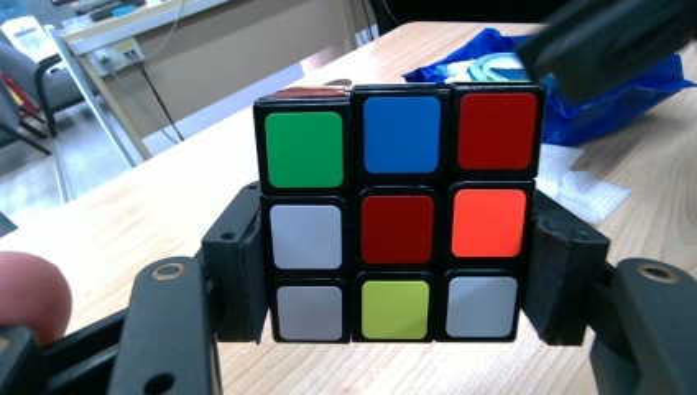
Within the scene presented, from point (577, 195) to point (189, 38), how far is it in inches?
60.43

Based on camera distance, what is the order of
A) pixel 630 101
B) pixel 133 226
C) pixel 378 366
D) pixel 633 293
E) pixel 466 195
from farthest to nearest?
pixel 133 226 → pixel 630 101 → pixel 378 366 → pixel 466 195 → pixel 633 293

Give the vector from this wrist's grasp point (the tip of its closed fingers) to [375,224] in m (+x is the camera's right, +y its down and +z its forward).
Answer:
(-0.004, 0.004, -0.030)

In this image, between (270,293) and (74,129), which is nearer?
(270,293)

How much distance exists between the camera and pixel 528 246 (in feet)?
0.272

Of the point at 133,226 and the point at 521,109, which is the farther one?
the point at 133,226

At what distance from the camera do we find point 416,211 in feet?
0.264

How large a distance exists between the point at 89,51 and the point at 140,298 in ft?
5.036

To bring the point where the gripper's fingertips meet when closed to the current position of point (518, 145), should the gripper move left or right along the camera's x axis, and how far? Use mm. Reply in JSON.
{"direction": "right", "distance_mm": 28}

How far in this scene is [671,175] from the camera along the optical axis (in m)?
0.224

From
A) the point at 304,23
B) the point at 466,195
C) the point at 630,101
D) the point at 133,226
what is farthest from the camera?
the point at 304,23

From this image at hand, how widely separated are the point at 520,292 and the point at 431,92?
5.1 cm

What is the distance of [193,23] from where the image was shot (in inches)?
54.64

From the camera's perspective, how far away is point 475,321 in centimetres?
8.5

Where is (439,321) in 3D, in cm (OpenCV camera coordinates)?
(2.2, 3.0, 8.6)

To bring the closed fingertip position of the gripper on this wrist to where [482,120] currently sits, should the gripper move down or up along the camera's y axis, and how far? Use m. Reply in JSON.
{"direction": "up", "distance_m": 0.018}

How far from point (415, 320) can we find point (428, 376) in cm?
9.9

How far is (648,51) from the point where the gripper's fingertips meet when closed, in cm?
10.4

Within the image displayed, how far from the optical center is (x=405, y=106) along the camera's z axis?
0.076m

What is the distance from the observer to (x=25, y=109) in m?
3.110

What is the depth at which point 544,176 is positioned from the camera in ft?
0.810

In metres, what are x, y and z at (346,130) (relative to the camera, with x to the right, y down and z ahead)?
(0.000, -0.014, 0.077)

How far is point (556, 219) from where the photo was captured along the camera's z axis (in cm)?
8.0

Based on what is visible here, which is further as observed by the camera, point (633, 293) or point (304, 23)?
point (304, 23)

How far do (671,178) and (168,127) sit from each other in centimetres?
160.3

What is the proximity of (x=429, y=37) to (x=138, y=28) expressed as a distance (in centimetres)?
121.3

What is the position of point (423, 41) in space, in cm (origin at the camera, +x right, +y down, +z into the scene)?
(11.2, -23.2, 53.0)
